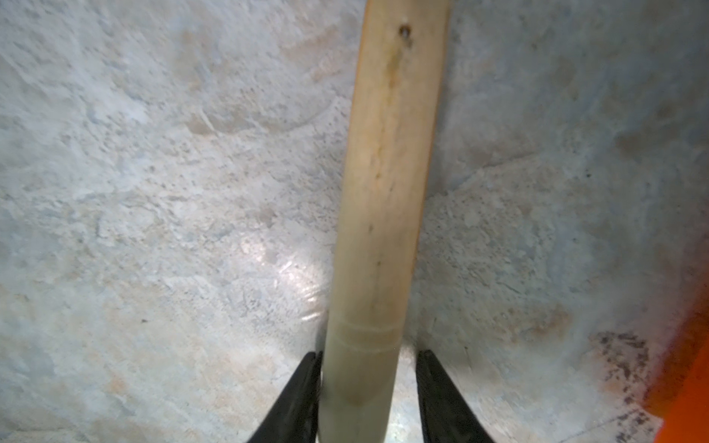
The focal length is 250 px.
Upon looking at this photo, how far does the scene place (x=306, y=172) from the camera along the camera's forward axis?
0.084 metres

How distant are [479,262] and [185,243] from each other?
0.343ft

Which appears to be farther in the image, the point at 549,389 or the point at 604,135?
the point at 549,389

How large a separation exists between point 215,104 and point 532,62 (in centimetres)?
9.5

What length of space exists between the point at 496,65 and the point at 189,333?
0.139 metres

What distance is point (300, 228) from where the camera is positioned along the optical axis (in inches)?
3.47

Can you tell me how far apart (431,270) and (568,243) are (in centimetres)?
4.4

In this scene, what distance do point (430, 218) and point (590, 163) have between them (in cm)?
4.9

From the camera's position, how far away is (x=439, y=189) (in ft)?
0.263

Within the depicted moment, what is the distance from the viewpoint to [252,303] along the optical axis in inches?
3.83

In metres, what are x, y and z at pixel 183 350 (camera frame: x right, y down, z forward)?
(-0.070, 0.049, 0.106)

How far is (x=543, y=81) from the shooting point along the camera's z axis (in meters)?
0.070

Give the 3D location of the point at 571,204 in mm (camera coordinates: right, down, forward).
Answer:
(68, -5, 77)

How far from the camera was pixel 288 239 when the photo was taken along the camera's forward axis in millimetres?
90

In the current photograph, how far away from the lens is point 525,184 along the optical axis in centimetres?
7.7

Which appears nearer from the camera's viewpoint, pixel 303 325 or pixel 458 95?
pixel 458 95

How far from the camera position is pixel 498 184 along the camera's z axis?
0.255 feet

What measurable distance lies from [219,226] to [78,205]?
2.11 inches

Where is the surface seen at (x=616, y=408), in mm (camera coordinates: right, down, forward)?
(98, 65, 91)

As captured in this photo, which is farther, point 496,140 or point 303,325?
point 303,325

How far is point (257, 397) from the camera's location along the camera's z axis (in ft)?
0.353
